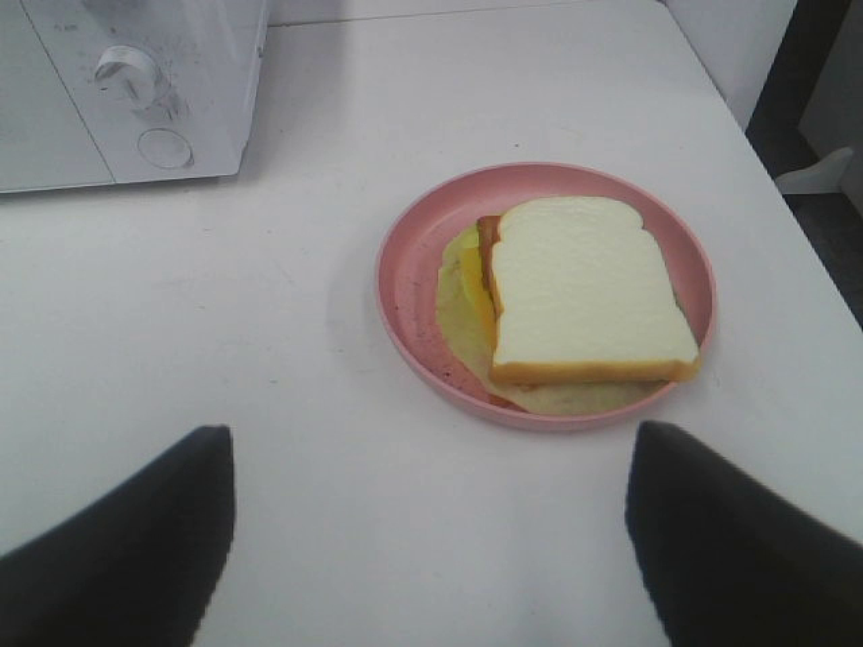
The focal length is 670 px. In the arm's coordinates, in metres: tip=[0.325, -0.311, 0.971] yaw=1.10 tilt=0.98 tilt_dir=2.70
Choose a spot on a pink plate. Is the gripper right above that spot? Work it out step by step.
Pink plate: pixel (406, 289)
Where the gripper would land: below the picture
Error right in the picture ≈ -0.021 m
Error up in the picture ≈ 0.220 m
Picture right, in the arm's axes = (cos(yaw), sin(yaw)) = (cos(1.10), sin(1.10)) = (0.454, 0.891)
Picture up, in the arm's axes = (-sin(yaw), cos(yaw)) = (-0.891, 0.454)
Move = error right × picture right + error up × picture up = -0.021 × (0.454, 0.891) + 0.220 × (-0.891, 0.454) = (-0.206, 0.081) m
Target = tip + move = (0.325, -0.311) + (-0.206, 0.081) = (0.119, -0.230) m
Length of the move = √((-0.206)² + 0.081²) = 0.221 m
Lined up (within 0.02 m)? 0.221 ≥ 0.02, so no
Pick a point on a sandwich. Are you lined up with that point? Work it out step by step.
Sandwich: pixel (587, 289)
Where the gripper would land: below the picture
Error right in the picture ≈ 0.085 m
Error up in the picture ≈ 0.183 m
Picture right, in the arm's axes = (cos(yaw), sin(yaw)) = (cos(1.10), sin(1.10)) = (0.454, 0.891)
Picture up, in the arm's axes = (-sin(yaw), cos(yaw)) = (-0.891, 0.454)
Move = error right × picture right + error up × picture up = 0.085 × (0.454, 0.891) + 0.183 × (-0.891, 0.454) = (-0.124, 0.159) m
Target = tip + move = (0.325, -0.311) + (-0.124, 0.159) = (0.201, -0.152) m
Length of the move = √((-0.124)² + 0.159²) = 0.202 m
Lined up (within 0.02 m)? 0.202 ≥ 0.02, so no
